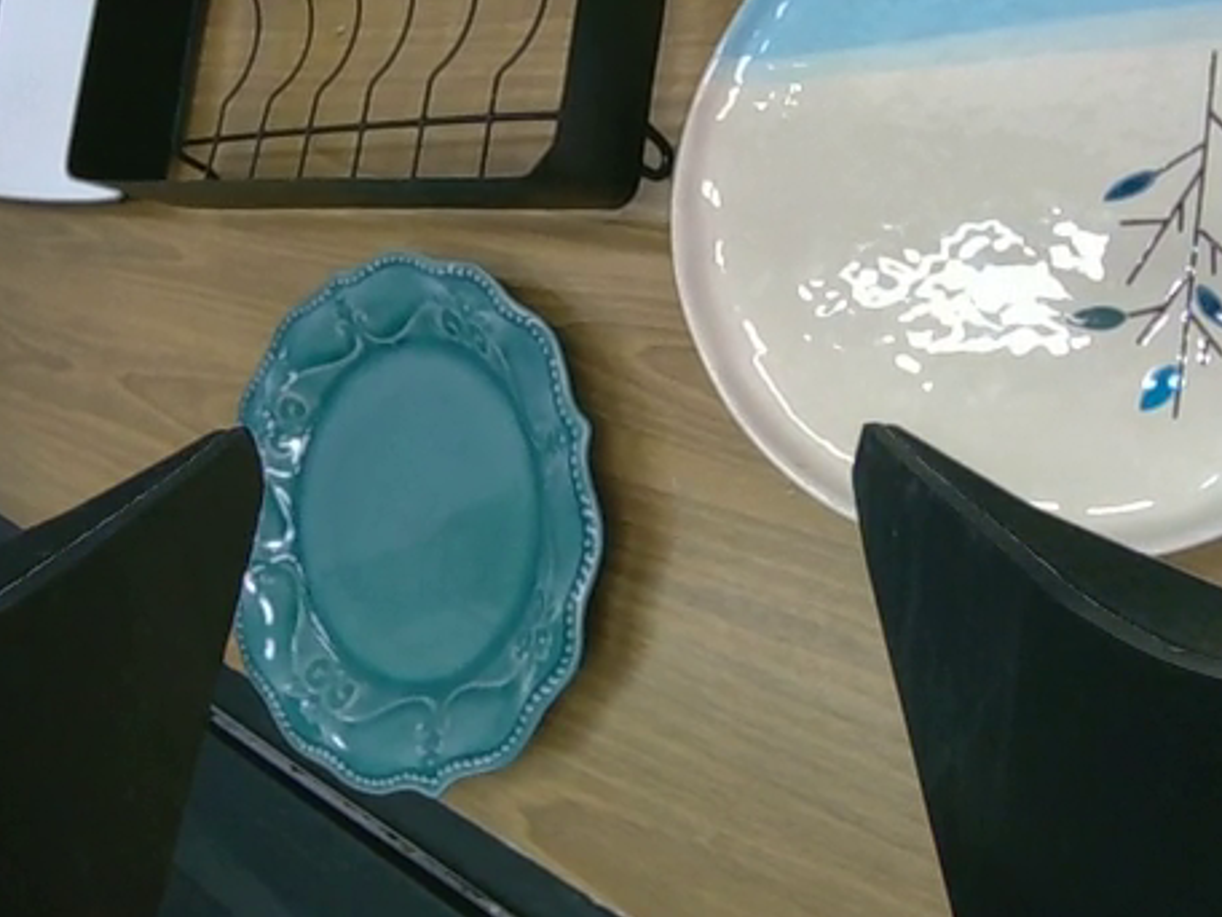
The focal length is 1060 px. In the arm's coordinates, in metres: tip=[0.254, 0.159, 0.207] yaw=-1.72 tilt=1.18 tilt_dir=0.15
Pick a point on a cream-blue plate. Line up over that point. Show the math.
Cream-blue plate: at (1016, 146)
Where the gripper would land: (947, 486)
Error right in the picture ≈ 0.027 m
Error up in the picture ≈ 0.092 m
Picture right, in the arm's axes = (cos(yaw), sin(yaw)) = (cos(-1.72), sin(-1.72)) = (-0.149, -0.989)
Picture up, in the arm's axes = (-sin(yaw), cos(yaw)) = (0.989, -0.149)
Move = error right × picture right + error up × picture up = 0.027 × (-0.149, -0.989) + 0.092 × (0.989, -0.149) = (0.087, -0.040) m
New position = tip + move = (0.254, 0.159) + (0.087, -0.040) = (0.341, 0.119) m
Length of the move = √(0.087² + (-0.040)²) = 0.096 m
Lined up before the move (within 0.02 m)? 0.096 ≥ 0.02, so no
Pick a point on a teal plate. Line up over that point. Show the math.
Teal plate: at (422, 521)
Where the gripper would land: (947, 486)
Error right in the picture ≈ -0.210 m
Error up in the picture ≈ -0.006 m
Picture right, in the arm's axes = (cos(yaw), sin(yaw)) = (cos(-1.72), sin(-1.72)) = (-0.149, -0.989)
Picture up, in the arm's axes = (-sin(yaw), cos(yaw)) = (0.989, -0.149)
Move = error right × picture right + error up × picture up = -0.210 × (-0.149, -0.989) + (-0.006) × (0.989, -0.149) = (0.025, 0.209) m
New position = tip + move = (0.254, 0.159) + (0.025, 0.209) = (0.279, 0.368) m
Length of the move = √(0.025² + 0.209²) = 0.210 m
Lined up before the move (within 0.02 m)? 0.210 ≥ 0.02, so no
